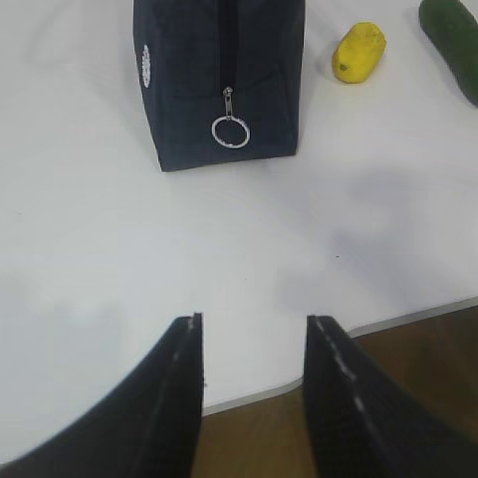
Is there a lemon in view? Write 1 for yes and 0 for no. 1
100 mm forward along the gripper axis — would that still leave it short of the lunch bag at column 220, row 75? Write 1 for yes and 0 for no. If something is missing from the image, reply "missing". 1
